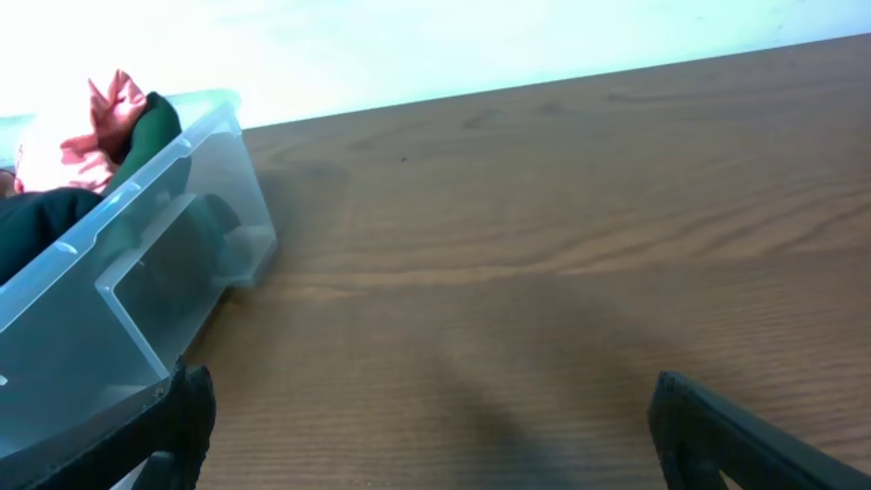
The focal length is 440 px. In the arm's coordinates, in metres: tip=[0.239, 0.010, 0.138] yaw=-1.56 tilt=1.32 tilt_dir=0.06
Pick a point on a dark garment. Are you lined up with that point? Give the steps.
Dark garment: pixel (41, 213)
Going straight down, the gripper lands: below the image
Error right in the image ~ -0.234 m
Error up in the image ~ 0.156 m
Image right, in the arm's axes = (cos(yaw), sin(yaw)) = (cos(-1.56), sin(-1.56)) = (0.011, -1.000)
Image up, in the arm's axes = (-sin(yaw), cos(yaw)) = (1.000, 0.011)
Move = error right * image right + error up * image up = -0.234 * (0.011, -1.000) + 0.156 * (1.000, 0.011) = (0.153, 0.236) m
Target = tip + move = (0.239, 0.010) + (0.153, 0.236) = (0.392, 0.246) m
Length of the move = sqrt(0.153**2 + 0.236**2) = 0.281 m
Lined up (within 0.02 m)? 0.281 >= 0.02, so no
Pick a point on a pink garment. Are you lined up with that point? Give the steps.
Pink garment: pixel (74, 136)
Going straight down, the gripper lands: below the image
Error right in the image ~ -0.254 m
Error up in the image ~ 0.229 m
Image right, in the arm's axes = (cos(yaw), sin(yaw)) = (cos(-1.56), sin(-1.56)) = (0.011, -1.000)
Image up, in the arm's axes = (-sin(yaw), cos(yaw)) = (1.000, 0.011)
Move = error right * image right + error up * image up = -0.254 * (0.011, -1.000) + 0.229 * (1.000, 0.011) = (0.226, 0.257) m
Target = tip + move = (0.239, 0.010) + (0.226, 0.257) = (0.465, 0.267) m
Length of the move = sqrt(0.226**2 + 0.257**2) = 0.342 m
Lined up (within 0.02 m)? 0.342 >= 0.02, so no
